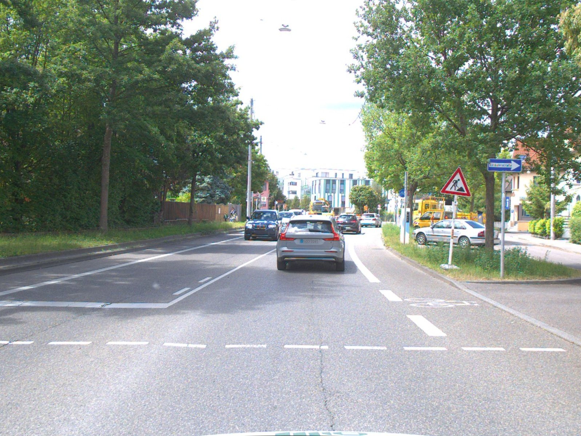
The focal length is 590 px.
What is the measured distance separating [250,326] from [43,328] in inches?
108

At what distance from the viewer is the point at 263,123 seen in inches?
1442

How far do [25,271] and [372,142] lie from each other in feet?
99.1

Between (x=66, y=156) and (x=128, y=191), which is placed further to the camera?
(x=128, y=191)

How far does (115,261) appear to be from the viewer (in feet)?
58.9

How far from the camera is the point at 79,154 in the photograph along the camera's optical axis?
2997 cm

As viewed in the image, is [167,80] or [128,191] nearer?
[167,80]

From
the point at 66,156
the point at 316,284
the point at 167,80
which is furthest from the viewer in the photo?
the point at 66,156

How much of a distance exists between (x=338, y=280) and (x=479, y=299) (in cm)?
371

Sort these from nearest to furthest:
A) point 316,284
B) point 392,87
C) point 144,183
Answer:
1. point 316,284
2. point 392,87
3. point 144,183

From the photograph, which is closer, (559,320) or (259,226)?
(559,320)

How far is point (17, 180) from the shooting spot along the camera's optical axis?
81.6ft

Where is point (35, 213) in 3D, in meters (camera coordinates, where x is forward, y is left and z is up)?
(25.95, 11.27, 0.21)

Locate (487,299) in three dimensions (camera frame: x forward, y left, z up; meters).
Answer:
(10.83, -3.64, -1.44)

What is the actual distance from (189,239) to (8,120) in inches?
408

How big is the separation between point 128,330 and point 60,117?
2308 centimetres

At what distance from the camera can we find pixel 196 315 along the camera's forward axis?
8.81 metres

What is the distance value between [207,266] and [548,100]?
10050 mm

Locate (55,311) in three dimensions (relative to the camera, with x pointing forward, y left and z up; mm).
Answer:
(9004, 3606, -1364)

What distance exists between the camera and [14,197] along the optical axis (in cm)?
2660

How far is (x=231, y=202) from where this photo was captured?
60.0 m

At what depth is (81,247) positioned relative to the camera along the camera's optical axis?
1883 centimetres

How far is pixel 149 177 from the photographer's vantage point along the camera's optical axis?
119ft
